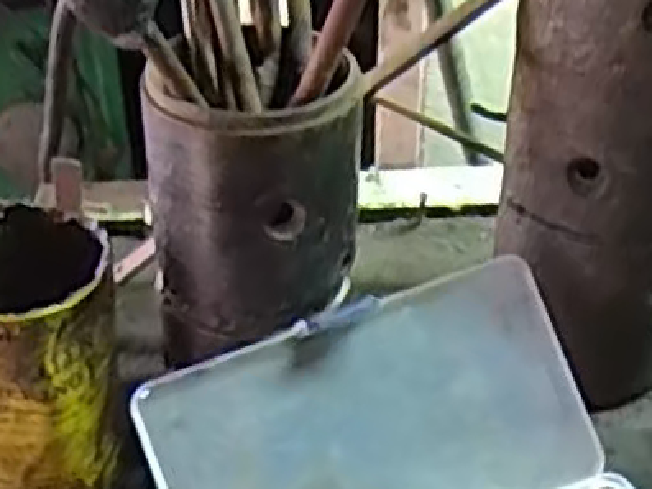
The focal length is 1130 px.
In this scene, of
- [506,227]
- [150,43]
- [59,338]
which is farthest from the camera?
[506,227]

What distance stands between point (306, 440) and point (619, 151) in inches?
6.60

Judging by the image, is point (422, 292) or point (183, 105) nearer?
point (183, 105)

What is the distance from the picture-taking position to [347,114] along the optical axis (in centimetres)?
40.3

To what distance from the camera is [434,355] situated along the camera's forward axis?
45.1 centimetres

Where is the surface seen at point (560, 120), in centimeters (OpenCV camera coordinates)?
(9.4, -4.9, 45.0)

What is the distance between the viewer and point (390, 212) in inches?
24.93

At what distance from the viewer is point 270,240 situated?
0.411 meters

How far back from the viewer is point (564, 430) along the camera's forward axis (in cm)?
46.0

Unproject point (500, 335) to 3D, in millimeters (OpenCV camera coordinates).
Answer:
(71, 37, 458)

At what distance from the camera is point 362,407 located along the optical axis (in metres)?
0.442

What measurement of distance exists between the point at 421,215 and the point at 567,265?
166mm

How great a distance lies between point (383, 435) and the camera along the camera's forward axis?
1.447 ft

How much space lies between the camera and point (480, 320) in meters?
0.457

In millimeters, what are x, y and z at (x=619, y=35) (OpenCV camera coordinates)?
(109, -77, 417)

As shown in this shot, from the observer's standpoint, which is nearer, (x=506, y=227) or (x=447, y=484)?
(x=447, y=484)

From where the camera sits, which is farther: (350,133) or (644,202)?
(644,202)

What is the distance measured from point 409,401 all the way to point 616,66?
0.152m

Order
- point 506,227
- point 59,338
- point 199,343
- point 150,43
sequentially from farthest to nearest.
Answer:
point 506,227
point 199,343
point 59,338
point 150,43

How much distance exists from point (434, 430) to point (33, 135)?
165.2cm

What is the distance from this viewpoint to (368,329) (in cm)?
44.8

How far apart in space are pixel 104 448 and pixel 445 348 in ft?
0.480

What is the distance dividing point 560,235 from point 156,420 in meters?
0.188
